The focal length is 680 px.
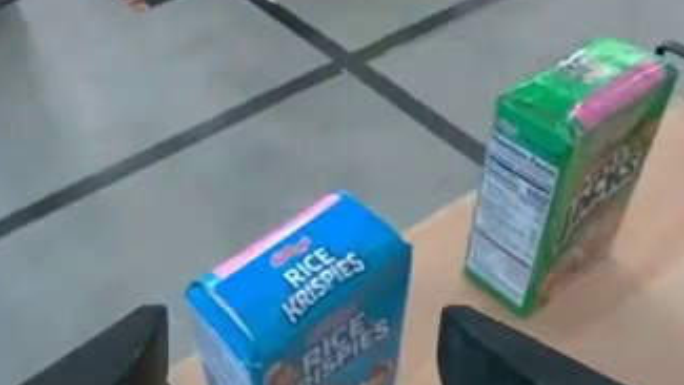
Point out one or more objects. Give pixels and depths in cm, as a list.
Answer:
- green box (565, 171): 29.5 cm

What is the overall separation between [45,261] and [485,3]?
1780mm

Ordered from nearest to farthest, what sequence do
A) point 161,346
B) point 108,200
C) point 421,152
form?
1. point 161,346
2. point 108,200
3. point 421,152

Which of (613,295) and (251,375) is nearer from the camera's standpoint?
(251,375)

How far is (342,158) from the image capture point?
1.98 meters

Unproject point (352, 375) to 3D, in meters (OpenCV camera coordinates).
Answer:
(0.003, 0.072, 0.269)

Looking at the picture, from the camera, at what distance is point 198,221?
1.81m

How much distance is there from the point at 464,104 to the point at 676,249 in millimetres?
1785

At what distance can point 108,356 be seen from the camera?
3.17 inches

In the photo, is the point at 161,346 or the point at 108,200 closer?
the point at 161,346

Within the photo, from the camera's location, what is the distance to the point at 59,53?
7.957ft

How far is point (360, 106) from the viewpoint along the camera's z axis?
7.066 ft

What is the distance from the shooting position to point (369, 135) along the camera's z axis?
2053mm

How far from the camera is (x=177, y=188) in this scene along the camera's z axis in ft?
6.25

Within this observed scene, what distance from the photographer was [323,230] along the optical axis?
0.24m

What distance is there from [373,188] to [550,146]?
5.260 ft

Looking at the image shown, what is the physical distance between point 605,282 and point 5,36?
8.745 ft

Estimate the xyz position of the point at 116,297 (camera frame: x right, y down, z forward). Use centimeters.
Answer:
(-56.0, 26.0, 162.4)
